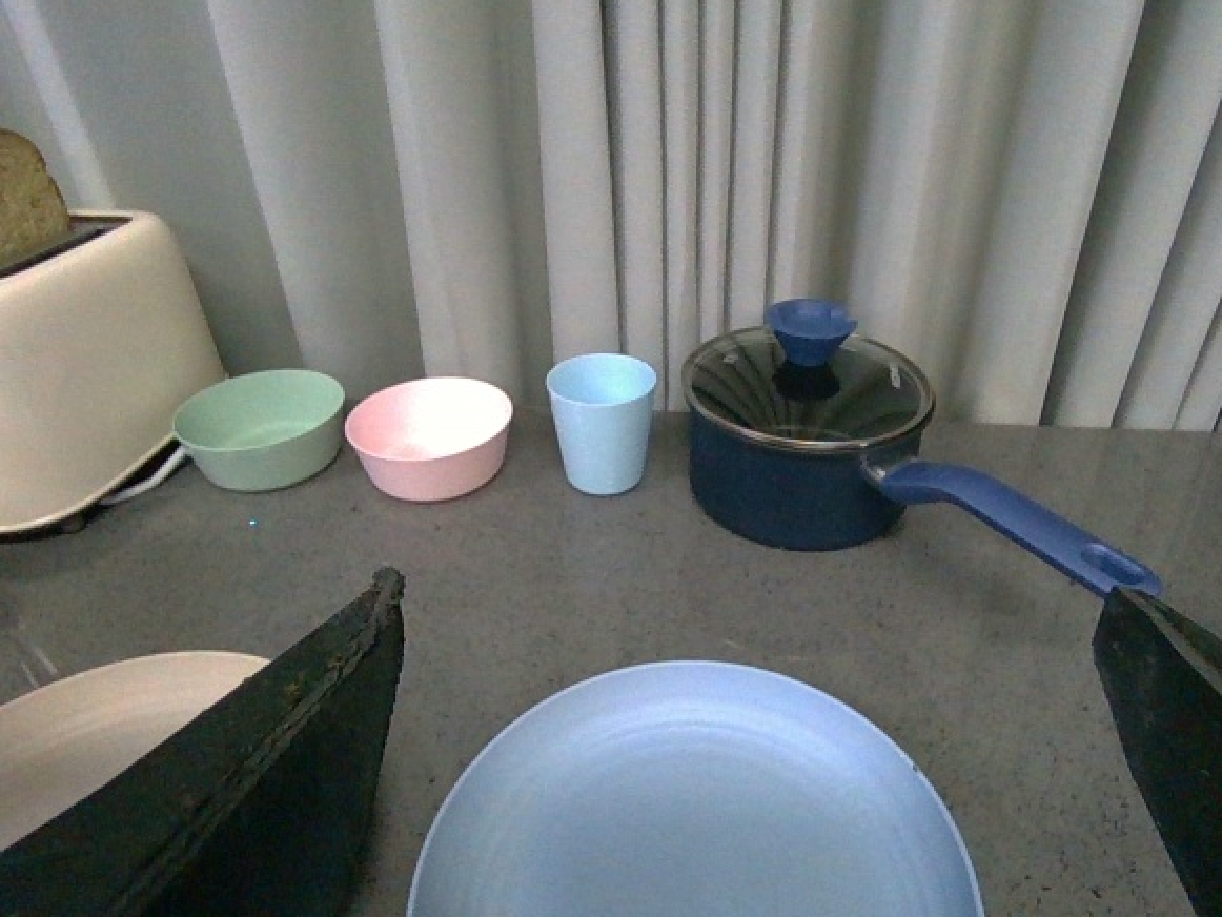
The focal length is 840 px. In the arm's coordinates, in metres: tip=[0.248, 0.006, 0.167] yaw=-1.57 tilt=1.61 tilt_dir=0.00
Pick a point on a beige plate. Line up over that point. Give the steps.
Beige plate: pixel (87, 726)
Where the gripper would land: below the image
Error right in the image ≈ -0.297 m
Error up in the image ≈ 0.207 m
Image right, in the arm's axes = (cos(yaw), sin(yaw)) = (cos(-1.57), sin(-1.57)) = (0.001, -1.000)
Image up, in the arm's axes = (-sin(yaw), cos(yaw)) = (1.000, 0.001)
Move = error right · image right + error up · image up = -0.297 · (0.001, -1.000) + 0.207 · (1.000, 0.001) = (0.207, 0.297) m
New position = tip + move = (0.248, 0.006) + (0.207, 0.297) = (0.455, 0.303) m
Length of the move = √(0.207² + 0.297²) = 0.362 m
Already lined up (within 0.02 m)? 0.362 ≥ 0.02, so no
